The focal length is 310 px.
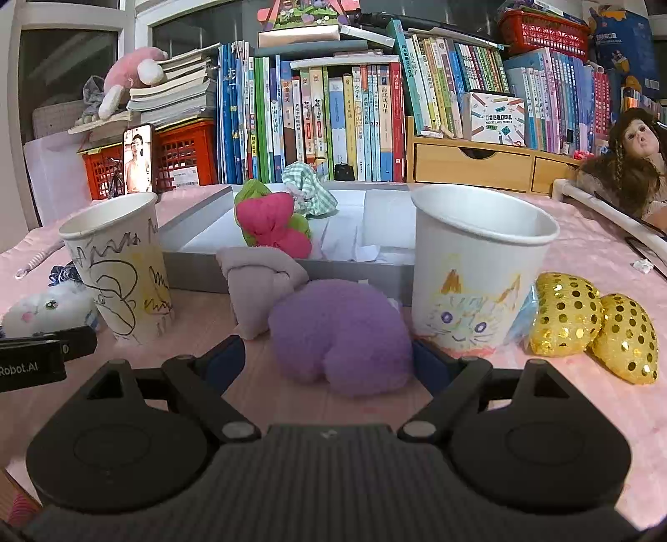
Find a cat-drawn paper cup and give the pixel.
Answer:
[480,267]

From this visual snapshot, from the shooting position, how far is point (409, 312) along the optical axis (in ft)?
0.65

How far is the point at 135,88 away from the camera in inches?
18.42

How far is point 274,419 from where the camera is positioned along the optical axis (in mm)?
132

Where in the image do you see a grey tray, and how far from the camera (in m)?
(196, 267), 0.219 m

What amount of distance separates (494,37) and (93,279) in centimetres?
93.6

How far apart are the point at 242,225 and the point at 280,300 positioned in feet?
0.28

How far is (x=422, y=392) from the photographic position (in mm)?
143

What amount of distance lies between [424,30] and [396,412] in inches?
24.92

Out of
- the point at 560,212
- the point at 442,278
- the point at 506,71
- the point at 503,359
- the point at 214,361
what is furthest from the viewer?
the point at 506,71

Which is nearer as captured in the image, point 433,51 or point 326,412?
point 326,412

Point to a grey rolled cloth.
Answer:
(259, 284)

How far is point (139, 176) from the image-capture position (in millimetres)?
495

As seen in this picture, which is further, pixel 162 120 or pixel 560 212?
pixel 162 120

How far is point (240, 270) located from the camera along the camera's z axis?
165 millimetres

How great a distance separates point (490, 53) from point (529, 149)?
0.690ft

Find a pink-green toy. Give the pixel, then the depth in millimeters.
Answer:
(271,225), 225 millimeters

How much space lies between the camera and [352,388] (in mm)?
135

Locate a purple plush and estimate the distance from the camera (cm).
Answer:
(342, 334), 14.6 cm

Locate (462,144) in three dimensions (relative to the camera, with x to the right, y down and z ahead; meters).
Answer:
(0.236, -0.215, 0.491)

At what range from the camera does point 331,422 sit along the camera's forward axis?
130 millimetres

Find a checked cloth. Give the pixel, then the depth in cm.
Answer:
[309, 192], 34.4 cm

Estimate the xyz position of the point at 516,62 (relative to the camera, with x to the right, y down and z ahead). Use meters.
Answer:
(0.390, -0.423, 0.456)
